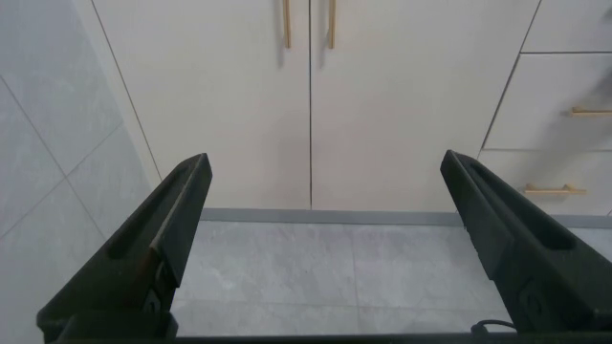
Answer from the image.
Depth reading at the cabinet doors seen at (306, 96) (millimeters)? Answer in JSON.
=> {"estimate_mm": 682}
Straight-line distance, the cabinet doors seen at (306, 96) to the spot at pixel (268, 251) (millimeters)? Answer in JSON.
=> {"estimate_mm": 509}
For this image, determine the depth of the spot at pixel (111, 190). (Unit: millimeters) Answer in JSON.
=> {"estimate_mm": 689}
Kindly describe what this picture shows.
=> The picture shows two black gripper fingers in front of white cabinetry with brass-toned handles, standing on a grey tiled floor beside a grey tiled surface at the left.
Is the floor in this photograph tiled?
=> Yes, it is tiled.
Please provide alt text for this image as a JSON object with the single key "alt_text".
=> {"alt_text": "Pale cabinets with gold-coloured handles above a grey tiled floor, framed by two dark gripper fingers."}
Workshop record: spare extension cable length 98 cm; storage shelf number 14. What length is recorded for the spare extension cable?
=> The recorded length of the spare extension cable is 98 cm.
Estimate the camera's range to the spot at pixel (351, 258). (Unit: millimeters) Answer in JSON.
=> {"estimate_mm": 937}
